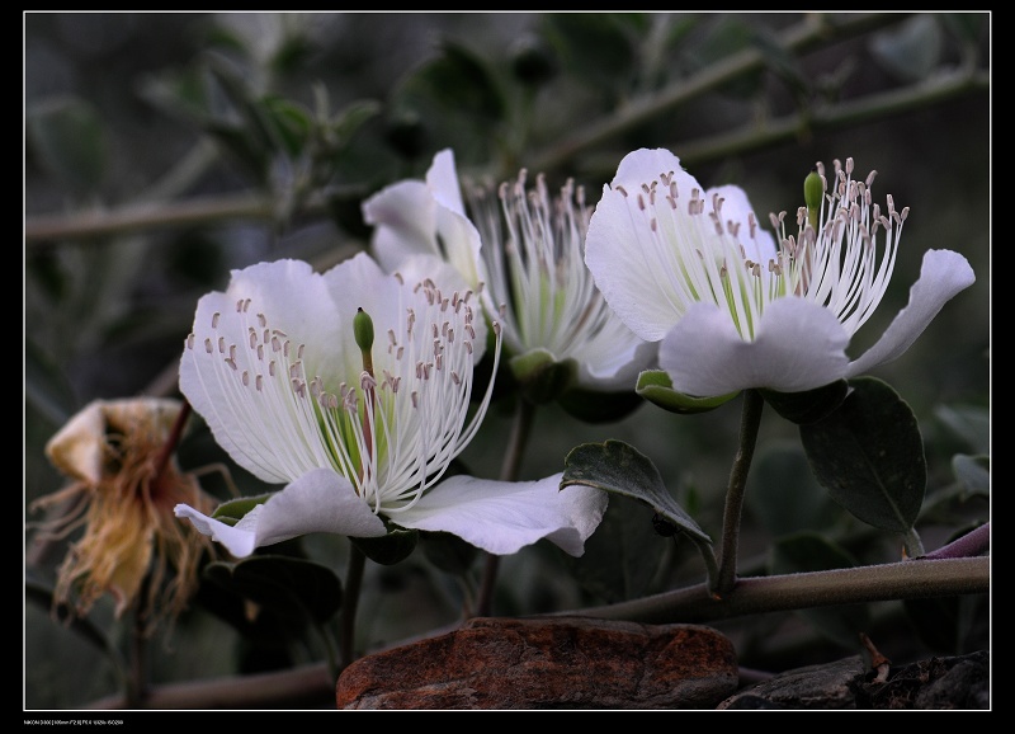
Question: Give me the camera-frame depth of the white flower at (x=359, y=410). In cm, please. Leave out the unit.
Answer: 22.9

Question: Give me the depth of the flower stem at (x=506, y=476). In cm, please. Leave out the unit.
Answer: 24.6

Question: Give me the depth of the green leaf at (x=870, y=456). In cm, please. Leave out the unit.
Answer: 22.7

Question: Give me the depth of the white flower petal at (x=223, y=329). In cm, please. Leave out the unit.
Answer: 22.7

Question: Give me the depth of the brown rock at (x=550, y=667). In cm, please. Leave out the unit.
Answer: 21.4

